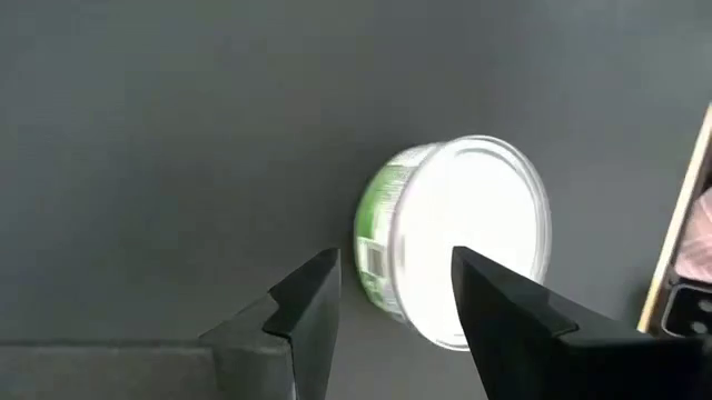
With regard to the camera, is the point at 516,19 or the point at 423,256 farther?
the point at 516,19

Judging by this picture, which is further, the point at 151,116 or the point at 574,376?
the point at 151,116

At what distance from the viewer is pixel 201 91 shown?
12.1cm

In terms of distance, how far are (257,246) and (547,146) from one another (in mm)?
179

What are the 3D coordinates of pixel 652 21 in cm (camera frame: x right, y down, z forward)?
(22.3, -13.9, 27.2)

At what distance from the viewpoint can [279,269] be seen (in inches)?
5.37

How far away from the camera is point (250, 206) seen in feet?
0.43

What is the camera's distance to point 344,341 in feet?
0.50

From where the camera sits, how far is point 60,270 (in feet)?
0.34

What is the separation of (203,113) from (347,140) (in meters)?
0.06

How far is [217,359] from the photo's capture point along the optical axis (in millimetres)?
36

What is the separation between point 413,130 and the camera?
0.541 feet

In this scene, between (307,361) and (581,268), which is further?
(581,268)

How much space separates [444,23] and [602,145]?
15.3 cm

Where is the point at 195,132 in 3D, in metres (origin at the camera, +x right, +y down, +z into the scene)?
(-0.055, -0.024, 0.120)

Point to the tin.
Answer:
[467,206]

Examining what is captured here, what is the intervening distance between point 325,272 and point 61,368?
54 millimetres

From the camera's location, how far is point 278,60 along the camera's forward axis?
0.436 feet
